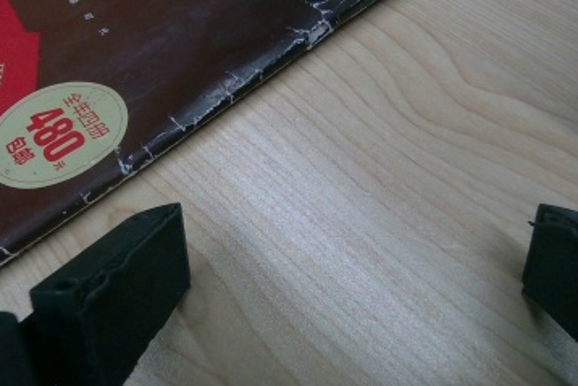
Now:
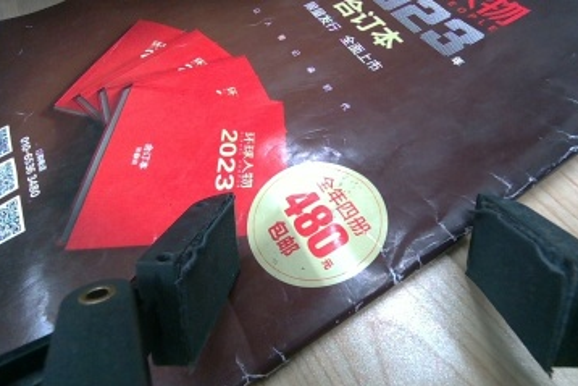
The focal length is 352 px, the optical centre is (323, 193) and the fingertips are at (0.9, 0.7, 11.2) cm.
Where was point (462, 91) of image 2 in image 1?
[217, 6]
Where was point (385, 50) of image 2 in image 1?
out of view
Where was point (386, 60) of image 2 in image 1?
out of view
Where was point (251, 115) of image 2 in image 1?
[2, 48]
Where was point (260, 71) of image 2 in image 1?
[19, 6]
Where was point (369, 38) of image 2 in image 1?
out of view
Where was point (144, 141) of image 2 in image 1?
out of view
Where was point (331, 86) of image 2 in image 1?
[93, 14]
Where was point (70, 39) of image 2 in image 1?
out of view
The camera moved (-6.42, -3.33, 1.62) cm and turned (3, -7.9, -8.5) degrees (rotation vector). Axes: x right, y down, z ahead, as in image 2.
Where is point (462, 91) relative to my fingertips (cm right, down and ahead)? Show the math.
In image 1: (217, 6)
Lens distortion: small
Without the rotation = (217, 6) rotated by (-3, 7.9, 8.5) degrees = (296, 24)
Shift in x = 296 − 462 = -166 px
Pixels from centre = 296 − 323 = -27 px
Depth = (focal length × move right − pixels from centre × move ahead) / shift = (352 × (-6.42) − (-27) × 1.62) / (-166) = (-2259.84 − (-43.74)) / (-166) = -2216.1 / (-166) = 13.3 cm
Right of the camera = (x − centre x) × depth / focal length = (462 − 323) × 13.3 / 352 = 5.3 cm
Down from the camera = (y − centre y) × depth / focal length = (91 − 193) × 13.3 / 352 = -3.9 cm
From the fingertips = (right, down, depth) − fingertips = (5.3, -3.9, 13.3) − (0.9, 0.7, 11.2) = (4.4, -4.6, 2.1) cm
Between the fingers? no
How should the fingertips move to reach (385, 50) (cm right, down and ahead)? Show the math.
In image 1: out of view, so can't triangulate
Depth ≈ 14.6 cm
Right of the camera = (x − centre x) × depth / focal length = (385 − 323) × 14.6 / 352 = 2.6 cm
Down from the camera = (y − centre y) × depth / focal length = (50 − 193) × 14.6 / 352 = -5.9 cm
From the fingertips = (right, down, depth) − fingertips = (2.6, -5.9, 14.6) − (0.9, 0.7, 11.2) = (1.7, -6.6, 3.4) cm
Between the fingers? no
